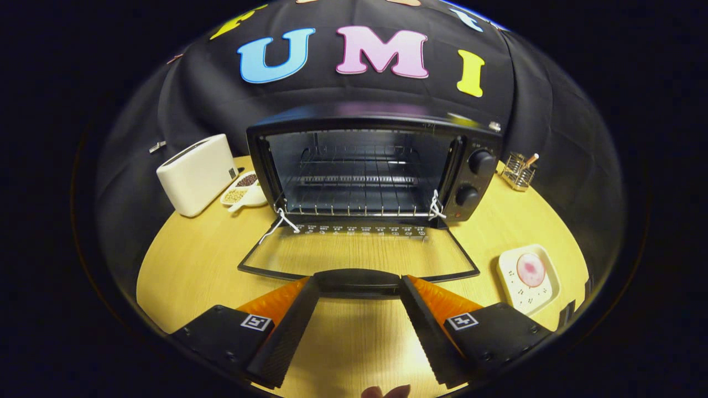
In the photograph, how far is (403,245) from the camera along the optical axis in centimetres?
26.6

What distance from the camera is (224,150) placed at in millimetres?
338

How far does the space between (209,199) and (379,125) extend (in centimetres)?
41.4

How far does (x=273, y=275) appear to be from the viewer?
205 mm

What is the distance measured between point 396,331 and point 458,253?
16.4 cm

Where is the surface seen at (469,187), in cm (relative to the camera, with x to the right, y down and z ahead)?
(16.2, -3.2, 23.1)

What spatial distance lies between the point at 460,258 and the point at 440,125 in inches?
8.63

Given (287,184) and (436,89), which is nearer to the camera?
(287,184)

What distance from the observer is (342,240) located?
0.27 metres

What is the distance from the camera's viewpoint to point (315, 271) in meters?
0.23

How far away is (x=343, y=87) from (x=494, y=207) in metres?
0.64

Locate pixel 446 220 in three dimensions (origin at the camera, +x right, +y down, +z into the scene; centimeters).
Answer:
(14.8, 2.7, 28.2)

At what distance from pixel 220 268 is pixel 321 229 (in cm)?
19.5

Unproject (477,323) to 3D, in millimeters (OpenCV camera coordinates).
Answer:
(57, 65, 54)

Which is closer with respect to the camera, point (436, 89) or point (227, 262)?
point (227, 262)

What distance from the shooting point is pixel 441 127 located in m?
0.17

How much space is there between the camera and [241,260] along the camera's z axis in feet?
0.76

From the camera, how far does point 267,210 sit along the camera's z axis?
1.066 feet

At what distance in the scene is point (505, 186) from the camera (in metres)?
0.40

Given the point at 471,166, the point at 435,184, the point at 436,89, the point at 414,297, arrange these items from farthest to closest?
1. the point at 436,89
2. the point at 435,184
3. the point at 471,166
4. the point at 414,297

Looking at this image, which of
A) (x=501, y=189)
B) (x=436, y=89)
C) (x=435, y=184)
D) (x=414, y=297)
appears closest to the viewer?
(x=414, y=297)

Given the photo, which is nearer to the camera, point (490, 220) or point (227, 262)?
point (227, 262)

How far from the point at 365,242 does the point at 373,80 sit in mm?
638
